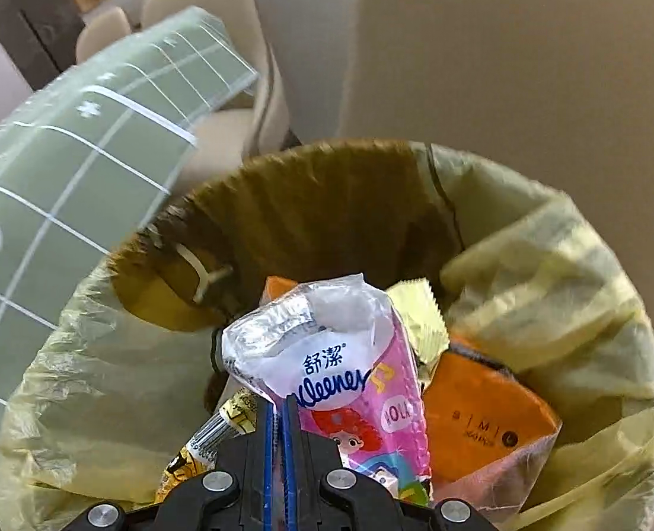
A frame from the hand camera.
1. Quick one: the point at x=82, y=207 or the pink tissue packet @ x=350, y=388, which is farther out from the camera?
The point at x=82, y=207 is the farther one.
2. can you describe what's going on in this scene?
a black gripper is reaching over a bin lined with a yellowish translucent bag, with a pink packet and other colourful wrappers inside. a table with a green checked cloth and some beige chairs are off to the upper left.
3. Given the point at x=321, y=6 and the point at x=347, y=421, return the one farther from the camera.
Probably the point at x=321, y=6.
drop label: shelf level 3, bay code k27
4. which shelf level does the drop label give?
the drop label gives shelf level 3.
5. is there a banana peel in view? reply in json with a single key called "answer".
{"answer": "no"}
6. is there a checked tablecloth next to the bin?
yes, there's a green one with white lines beside it.
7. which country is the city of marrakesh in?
marrakesh is in morocco.
8. Figure out whether the point at x=429, y=88 or the bin @ x=587, y=299 is nearer the camera.
The bin @ x=587, y=299 is closer to the camera.
9. How much more distant from the viewpoint is the point at x=328, y=15 than the point at x=246, y=509? Round it.
85 cm, approximately.
